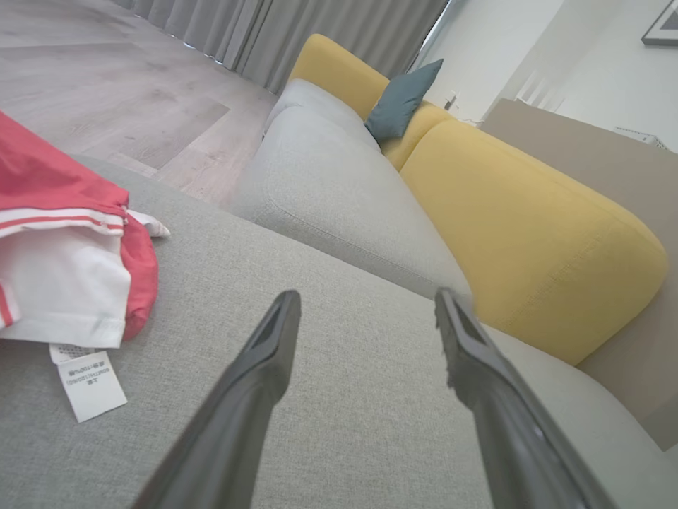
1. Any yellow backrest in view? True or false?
True.
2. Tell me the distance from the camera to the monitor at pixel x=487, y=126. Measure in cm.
Not in the image.
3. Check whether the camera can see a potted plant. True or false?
False.
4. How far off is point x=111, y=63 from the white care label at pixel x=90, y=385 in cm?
217.2 centimeters.
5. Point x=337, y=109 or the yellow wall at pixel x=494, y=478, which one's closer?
Not found.
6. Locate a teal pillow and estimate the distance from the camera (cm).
x=403, y=99, 185.0 centimeters
